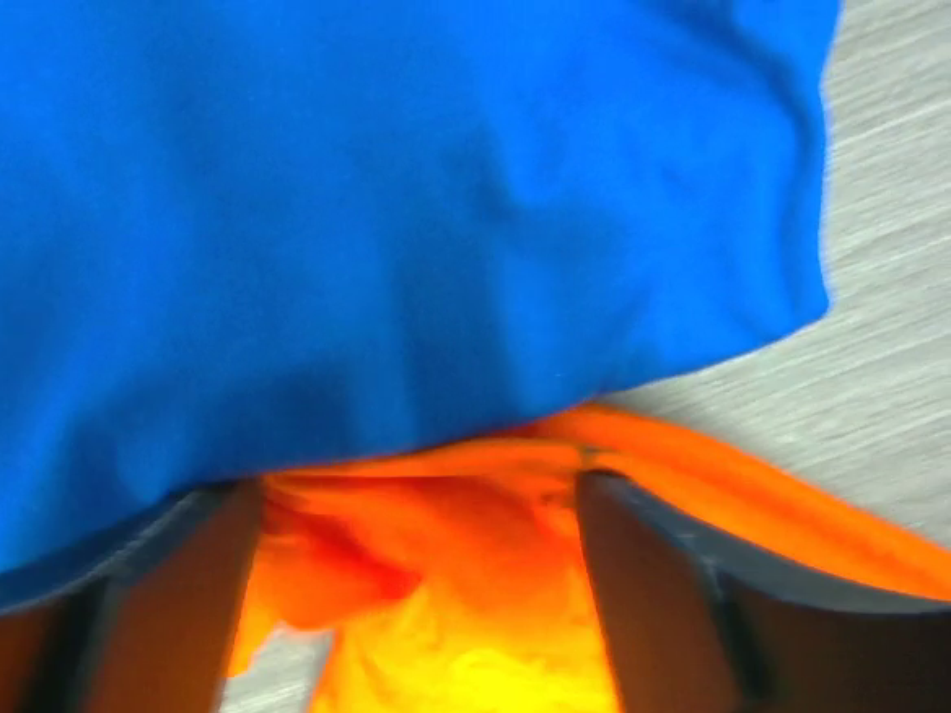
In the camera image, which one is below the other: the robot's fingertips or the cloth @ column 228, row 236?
The robot's fingertips.
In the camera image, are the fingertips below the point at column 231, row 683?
No.
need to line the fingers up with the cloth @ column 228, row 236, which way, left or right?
Left.
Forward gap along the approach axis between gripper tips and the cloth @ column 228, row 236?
12 mm.
